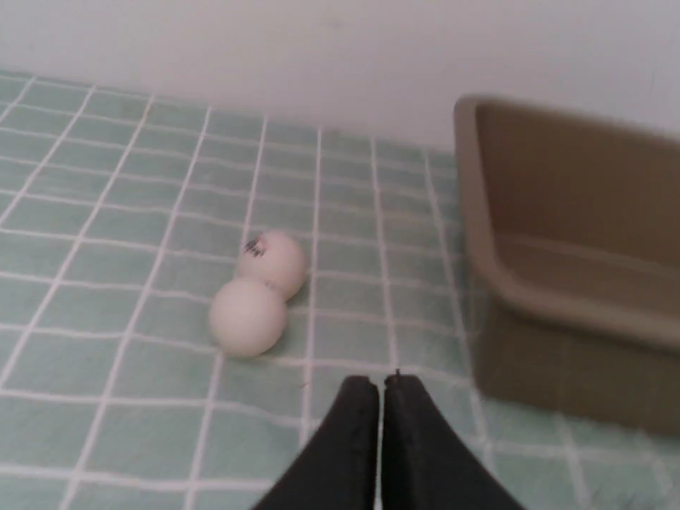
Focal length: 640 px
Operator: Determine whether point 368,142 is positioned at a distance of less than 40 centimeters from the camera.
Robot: No.
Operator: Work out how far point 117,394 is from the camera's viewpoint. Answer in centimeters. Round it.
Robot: ~30 centimeters.
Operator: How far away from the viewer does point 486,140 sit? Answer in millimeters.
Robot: ~448 millimeters.
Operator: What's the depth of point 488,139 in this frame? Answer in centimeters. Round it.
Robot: ~45 centimeters.
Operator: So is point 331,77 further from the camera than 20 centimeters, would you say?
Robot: Yes.
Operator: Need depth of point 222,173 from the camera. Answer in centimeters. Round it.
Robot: ~48 centimeters.
